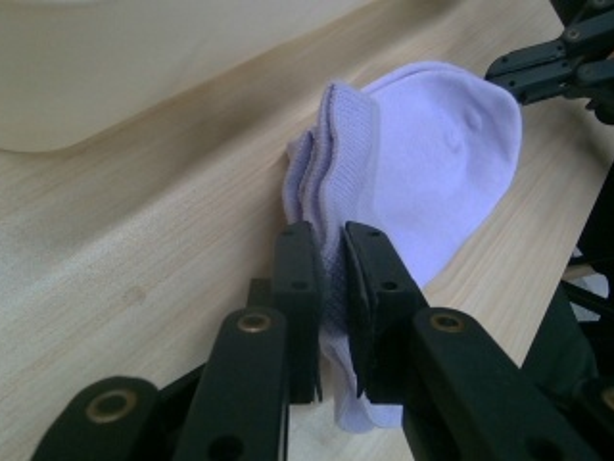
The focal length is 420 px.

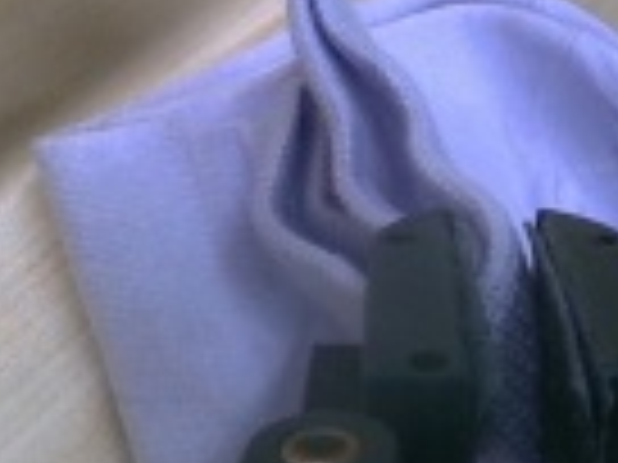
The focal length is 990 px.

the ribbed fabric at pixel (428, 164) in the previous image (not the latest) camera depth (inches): 7.7
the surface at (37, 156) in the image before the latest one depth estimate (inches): 4.6
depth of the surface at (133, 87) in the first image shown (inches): 4.3
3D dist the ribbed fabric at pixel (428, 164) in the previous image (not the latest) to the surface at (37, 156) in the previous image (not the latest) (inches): 6.1
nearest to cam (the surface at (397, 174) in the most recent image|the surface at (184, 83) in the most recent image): surface at (397, 174) in the most recent image
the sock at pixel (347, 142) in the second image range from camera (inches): 4.9
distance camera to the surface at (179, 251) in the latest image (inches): 5.4
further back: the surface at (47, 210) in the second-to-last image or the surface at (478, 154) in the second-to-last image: surface at (478, 154) in the second-to-last image
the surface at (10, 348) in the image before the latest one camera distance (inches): 4.1
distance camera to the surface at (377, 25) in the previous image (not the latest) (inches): 8.6
